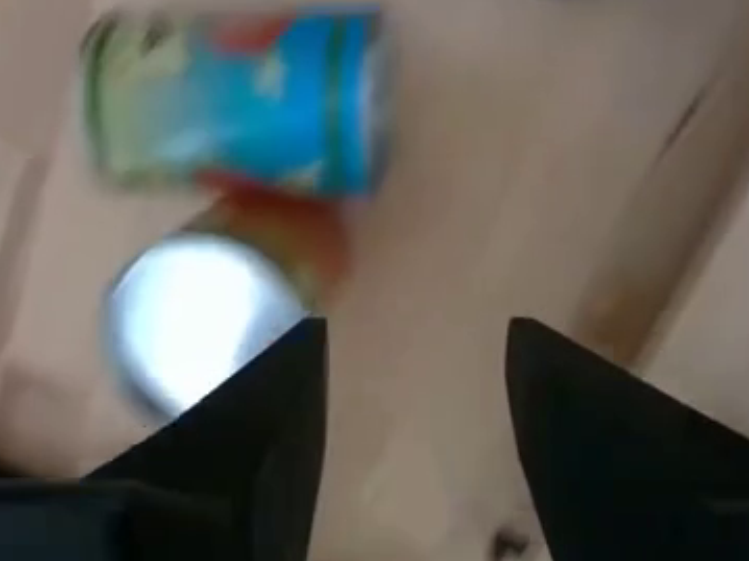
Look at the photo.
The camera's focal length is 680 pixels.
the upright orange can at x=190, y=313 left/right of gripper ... left
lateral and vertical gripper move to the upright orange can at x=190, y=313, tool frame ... left 0.058 m and down 0.037 m
